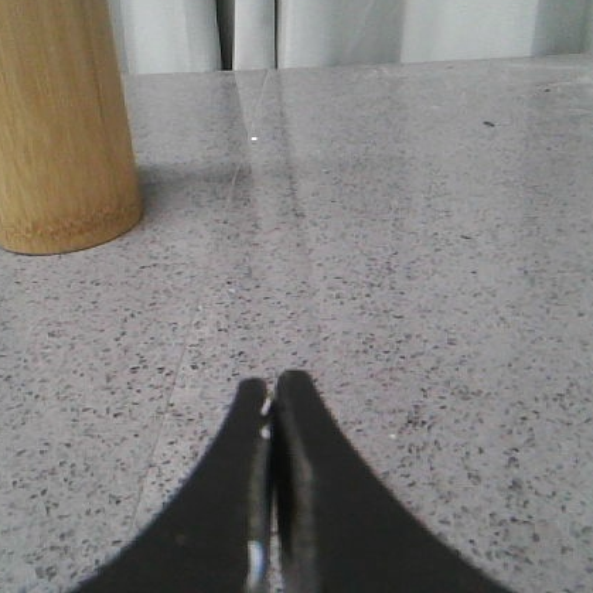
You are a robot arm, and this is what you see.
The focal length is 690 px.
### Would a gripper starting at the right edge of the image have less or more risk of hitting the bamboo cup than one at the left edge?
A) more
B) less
B

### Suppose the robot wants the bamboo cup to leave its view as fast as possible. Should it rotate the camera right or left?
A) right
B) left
A

